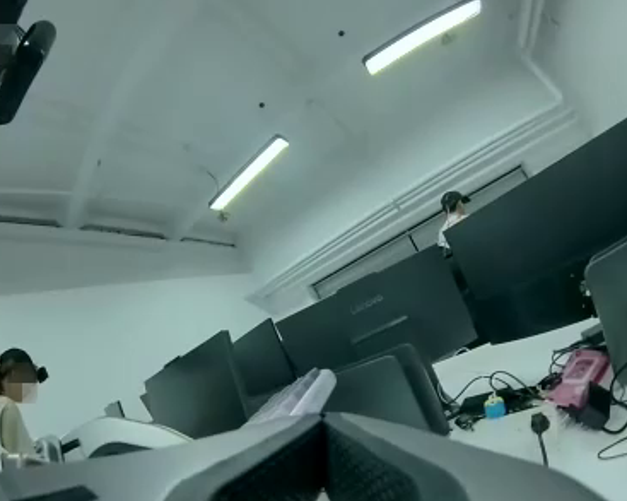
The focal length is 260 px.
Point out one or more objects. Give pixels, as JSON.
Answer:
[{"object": "person", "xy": [5, 407]}]

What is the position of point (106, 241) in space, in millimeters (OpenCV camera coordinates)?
(-2584, -165, 2798)

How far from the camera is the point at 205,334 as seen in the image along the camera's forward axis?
3125 millimetres

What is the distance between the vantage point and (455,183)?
2.901m

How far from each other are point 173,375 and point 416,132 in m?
3.520

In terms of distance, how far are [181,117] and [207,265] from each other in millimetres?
2191

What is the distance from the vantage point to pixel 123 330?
2375 millimetres

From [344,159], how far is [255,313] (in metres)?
2.701

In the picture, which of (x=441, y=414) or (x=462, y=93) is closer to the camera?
(x=441, y=414)

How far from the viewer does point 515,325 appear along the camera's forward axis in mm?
552

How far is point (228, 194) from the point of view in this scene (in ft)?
9.158

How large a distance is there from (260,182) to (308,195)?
2.366 ft

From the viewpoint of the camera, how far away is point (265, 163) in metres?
2.610

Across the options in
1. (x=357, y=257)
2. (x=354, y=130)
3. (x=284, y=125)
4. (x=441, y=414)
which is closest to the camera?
(x=441, y=414)

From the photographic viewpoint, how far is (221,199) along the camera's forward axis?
2.817 metres

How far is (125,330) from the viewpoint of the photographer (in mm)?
2391

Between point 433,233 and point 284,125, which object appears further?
point 433,233

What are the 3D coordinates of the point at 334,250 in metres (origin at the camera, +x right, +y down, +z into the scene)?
(0.277, -0.001, 3.498)
